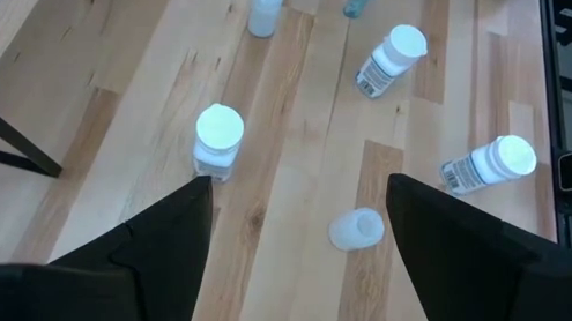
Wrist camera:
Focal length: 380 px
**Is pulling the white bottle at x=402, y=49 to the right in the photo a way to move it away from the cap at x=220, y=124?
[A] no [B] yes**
B

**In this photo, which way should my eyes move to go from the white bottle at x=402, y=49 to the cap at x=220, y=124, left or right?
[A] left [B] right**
A

